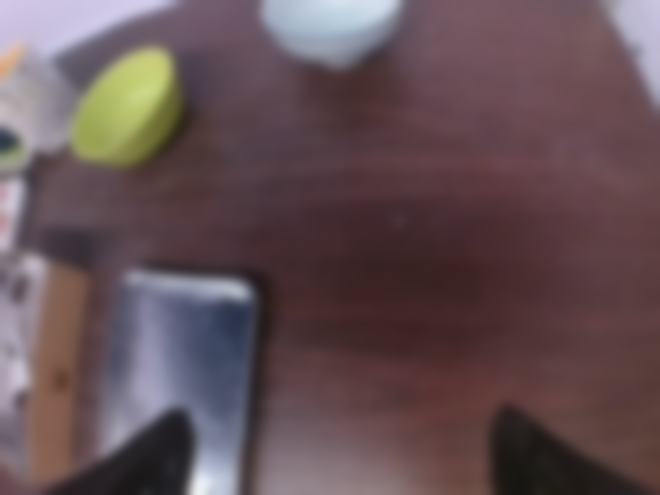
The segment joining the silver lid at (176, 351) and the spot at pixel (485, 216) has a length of 22.5 cm.
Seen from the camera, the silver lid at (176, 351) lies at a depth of 21.8 cm.
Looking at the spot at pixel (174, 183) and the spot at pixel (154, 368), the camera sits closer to the spot at pixel (154, 368).
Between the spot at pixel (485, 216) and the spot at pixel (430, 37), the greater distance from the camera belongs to the spot at pixel (430, 37).
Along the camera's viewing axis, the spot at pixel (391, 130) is 24.0 cm out.
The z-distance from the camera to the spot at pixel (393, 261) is 21.3 cm.
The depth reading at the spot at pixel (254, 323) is 21.0 cm.
